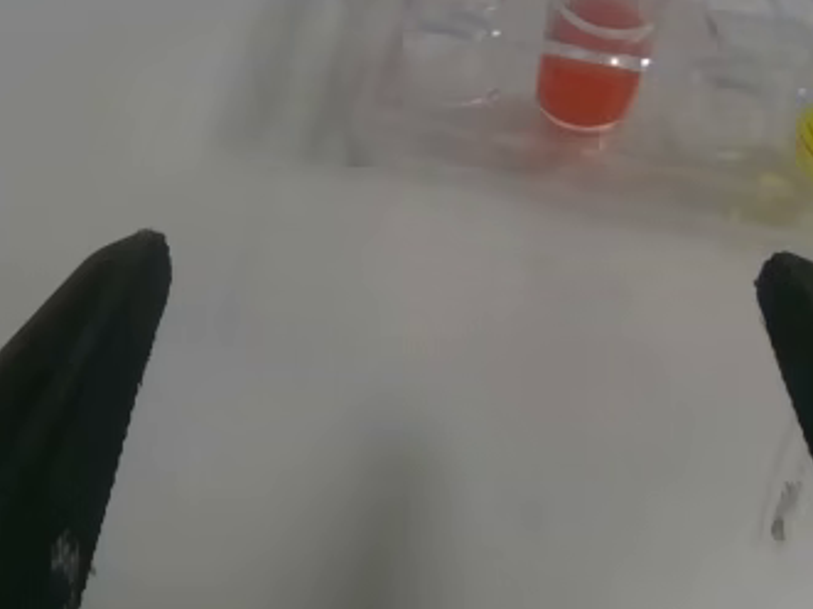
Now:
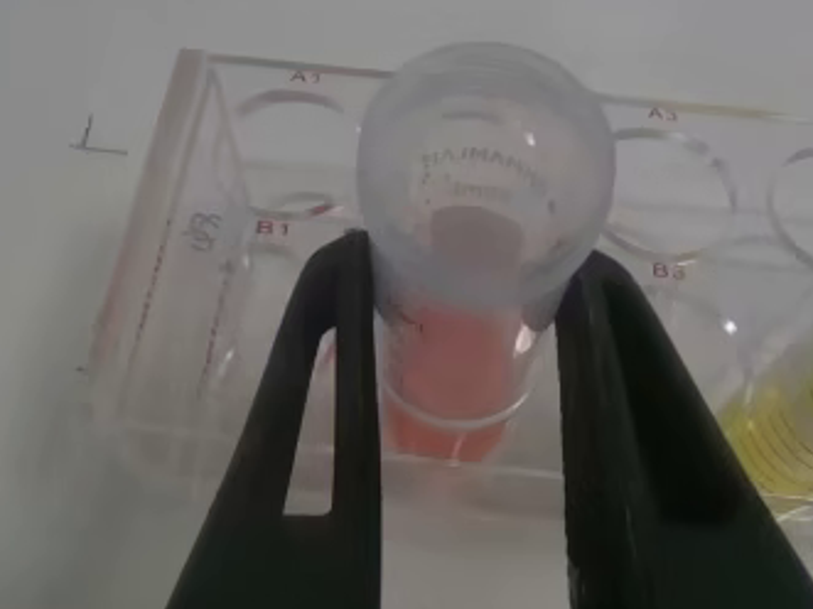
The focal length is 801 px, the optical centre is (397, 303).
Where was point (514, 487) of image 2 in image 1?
[623, 176]
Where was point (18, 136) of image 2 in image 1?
out of view
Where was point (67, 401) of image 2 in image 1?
[271, 87]
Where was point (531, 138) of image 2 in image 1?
out of view
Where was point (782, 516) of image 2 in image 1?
out of view
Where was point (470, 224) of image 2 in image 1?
out of view
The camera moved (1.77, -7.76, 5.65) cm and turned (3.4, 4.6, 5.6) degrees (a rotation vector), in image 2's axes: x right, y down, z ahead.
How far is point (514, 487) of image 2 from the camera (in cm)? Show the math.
Match in image 1: (623, 176)
Lens distortion: small
Without the rotation = (623, 176) rotated by (-3.4, -4.6, -5.6) degrees = (543, 208)
Parallax in y = 208 - 487 = -279 px
Pixels from centre = 208 - 303 = -95 px
Depth = (focal length × move down - pixels from centre × move ahead) / parallax = (801 × (-7.76) - (-95) × 5.65) / (-279) = (-6215.76 - (-536.75)) / (-279) = -5679.01 / (-279) = 20.4 cm
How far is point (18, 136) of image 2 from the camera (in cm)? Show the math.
Match in image 1: out of view, so can't triangulate
Depth ≈ 25.0 cm
